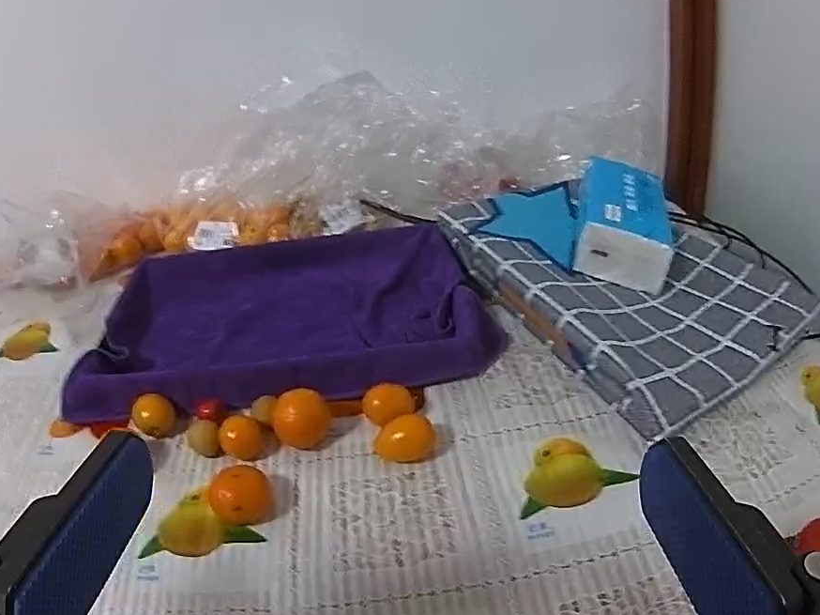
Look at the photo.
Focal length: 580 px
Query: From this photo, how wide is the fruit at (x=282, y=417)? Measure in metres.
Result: About 0.043 m across.
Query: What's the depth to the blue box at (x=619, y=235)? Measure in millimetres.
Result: I'd say 483 mm.
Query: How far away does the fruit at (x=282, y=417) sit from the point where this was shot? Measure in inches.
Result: Close to 15.3 in.
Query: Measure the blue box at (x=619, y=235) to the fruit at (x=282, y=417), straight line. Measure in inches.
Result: 12.6 in or so.
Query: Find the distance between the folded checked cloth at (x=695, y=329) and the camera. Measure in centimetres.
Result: I'd say 44.5 cm.
